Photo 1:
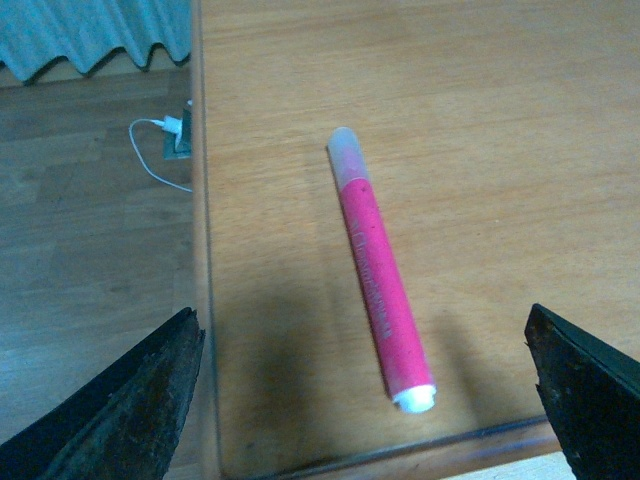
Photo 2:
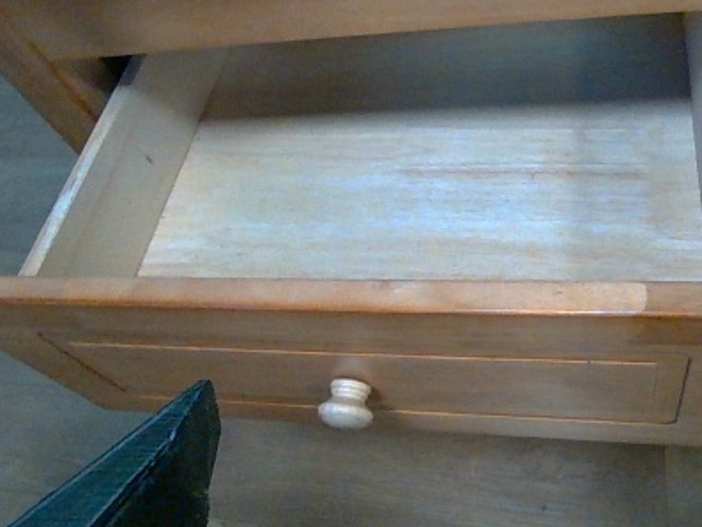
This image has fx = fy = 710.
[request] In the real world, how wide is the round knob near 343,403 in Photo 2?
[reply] 20 mm
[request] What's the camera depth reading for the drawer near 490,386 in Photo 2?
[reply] 303 mm
